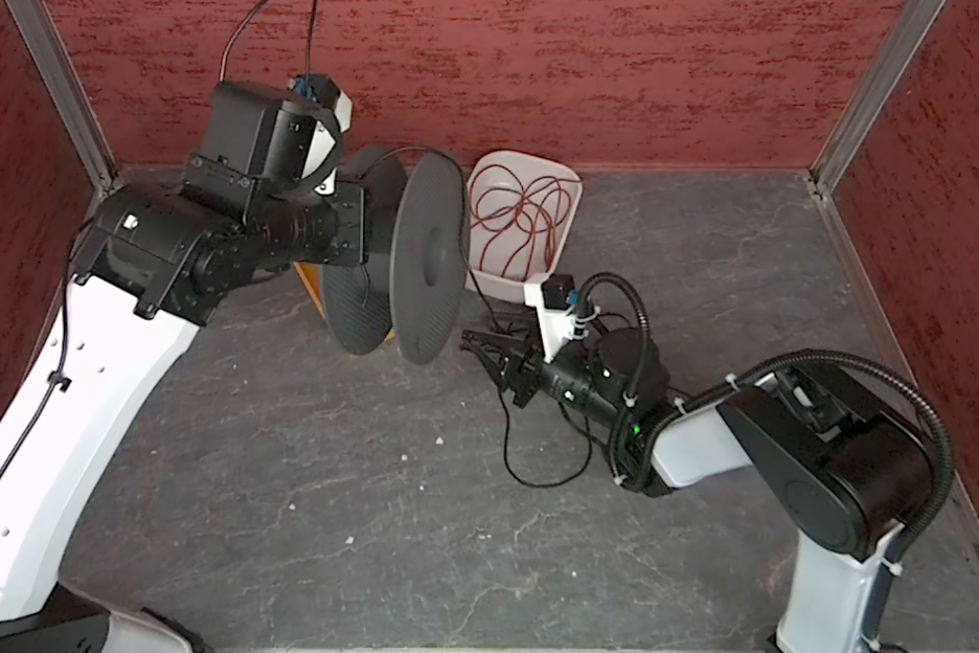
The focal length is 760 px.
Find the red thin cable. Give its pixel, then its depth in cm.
(534, 204), 117.8 cm
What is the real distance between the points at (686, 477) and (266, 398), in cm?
53.5
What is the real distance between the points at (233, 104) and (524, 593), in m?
0.639
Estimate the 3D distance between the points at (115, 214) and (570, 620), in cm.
65.9
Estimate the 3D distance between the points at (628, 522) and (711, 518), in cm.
10.0
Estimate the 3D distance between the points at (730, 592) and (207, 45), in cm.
96.6
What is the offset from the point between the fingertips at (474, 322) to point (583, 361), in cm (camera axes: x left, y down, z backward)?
-11.4, 3.5, 6.9
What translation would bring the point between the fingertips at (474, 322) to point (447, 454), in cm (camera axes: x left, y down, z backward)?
3.1, 16.8, -4.6
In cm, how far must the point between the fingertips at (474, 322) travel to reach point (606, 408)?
18.3
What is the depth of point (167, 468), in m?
0.924
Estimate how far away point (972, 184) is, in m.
0.941
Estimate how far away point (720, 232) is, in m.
1.160
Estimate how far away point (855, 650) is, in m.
0.626
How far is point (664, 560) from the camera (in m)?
0.859
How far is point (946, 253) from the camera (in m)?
0.991
